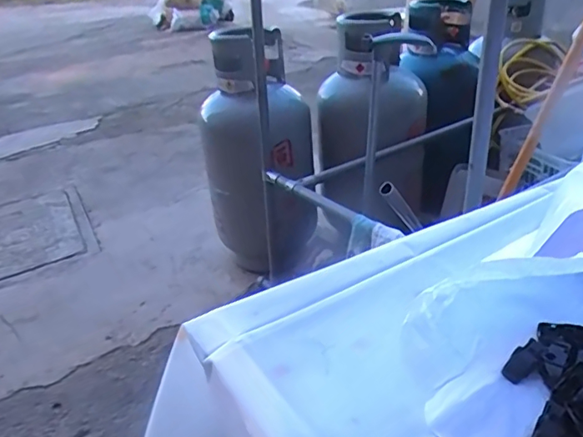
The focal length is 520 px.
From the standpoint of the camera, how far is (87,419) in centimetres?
112.9

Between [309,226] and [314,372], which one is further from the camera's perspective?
[309,226]

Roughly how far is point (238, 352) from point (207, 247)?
3.923 feet

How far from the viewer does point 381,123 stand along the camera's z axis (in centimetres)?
132.5

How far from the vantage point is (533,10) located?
63.41 inches

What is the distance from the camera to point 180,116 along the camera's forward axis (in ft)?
9.07

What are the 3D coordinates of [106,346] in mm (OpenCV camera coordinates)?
(-472, 326, 1326)

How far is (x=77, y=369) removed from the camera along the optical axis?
1.27m

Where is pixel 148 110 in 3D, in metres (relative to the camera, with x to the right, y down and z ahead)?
(-0.766, -0.580, 2.796)

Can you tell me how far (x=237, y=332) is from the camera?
0.51 metres

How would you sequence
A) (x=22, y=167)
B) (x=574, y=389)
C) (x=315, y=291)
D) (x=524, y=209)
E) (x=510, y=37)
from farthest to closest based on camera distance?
(x=22, y=167) → (x=510, y=37) → (x=524, y=209) → (x=315, y=291) → (x=574, y=389)

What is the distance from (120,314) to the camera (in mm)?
1431

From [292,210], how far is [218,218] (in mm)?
207

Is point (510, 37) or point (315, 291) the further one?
point (510, 37)

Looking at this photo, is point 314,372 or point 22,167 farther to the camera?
point 22,167

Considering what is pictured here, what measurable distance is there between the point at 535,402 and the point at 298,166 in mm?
1139

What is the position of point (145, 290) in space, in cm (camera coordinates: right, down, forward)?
(-41.9, 20.7, 149.6)

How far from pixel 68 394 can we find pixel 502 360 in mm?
1067

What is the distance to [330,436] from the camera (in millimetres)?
400

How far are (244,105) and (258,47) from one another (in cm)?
22.7

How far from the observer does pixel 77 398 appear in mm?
1198

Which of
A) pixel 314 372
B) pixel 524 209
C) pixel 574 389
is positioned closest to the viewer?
pixel 574 389

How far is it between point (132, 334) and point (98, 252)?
0.47m
